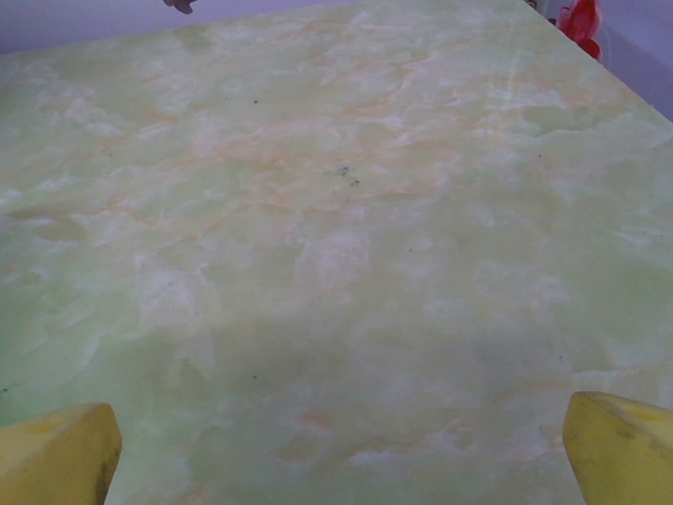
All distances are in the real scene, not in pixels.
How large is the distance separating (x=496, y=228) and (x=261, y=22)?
0.275 metres

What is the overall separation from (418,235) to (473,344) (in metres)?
0.058

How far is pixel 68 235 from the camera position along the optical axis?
221 millimetres

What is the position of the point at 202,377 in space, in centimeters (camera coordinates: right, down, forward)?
(-5.1, 4.7, 16.9)

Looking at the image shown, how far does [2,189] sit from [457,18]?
1.100 feet

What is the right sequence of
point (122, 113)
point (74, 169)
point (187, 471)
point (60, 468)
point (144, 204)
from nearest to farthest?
point (60, 468)
point (187, 471)
point (144, 204)
point (74, 169)
point (122, 113)

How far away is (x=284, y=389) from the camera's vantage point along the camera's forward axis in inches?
6.47

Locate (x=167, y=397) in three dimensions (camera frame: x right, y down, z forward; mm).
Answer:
(-63, 54, 165)

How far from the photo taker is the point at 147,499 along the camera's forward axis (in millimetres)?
143

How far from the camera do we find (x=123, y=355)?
0.177 meters

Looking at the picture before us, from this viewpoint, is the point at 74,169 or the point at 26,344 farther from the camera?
the point at 74,169

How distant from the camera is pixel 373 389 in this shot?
0.163 metres

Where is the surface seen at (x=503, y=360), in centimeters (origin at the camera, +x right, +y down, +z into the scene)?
(6.2, 4.0, 16.7)

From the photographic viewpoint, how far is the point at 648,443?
0.230 feet

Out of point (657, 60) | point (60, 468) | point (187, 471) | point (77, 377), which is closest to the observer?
point (60, 468)

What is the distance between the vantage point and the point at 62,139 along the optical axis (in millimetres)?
274

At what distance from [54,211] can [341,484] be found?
20.0 centimetres

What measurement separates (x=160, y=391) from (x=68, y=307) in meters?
0.065

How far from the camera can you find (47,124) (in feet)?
0.940

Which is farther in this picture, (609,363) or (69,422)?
(609,363)

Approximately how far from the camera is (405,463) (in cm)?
14.6

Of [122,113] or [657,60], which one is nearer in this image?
[122,113]

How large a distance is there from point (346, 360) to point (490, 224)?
0.315 feet
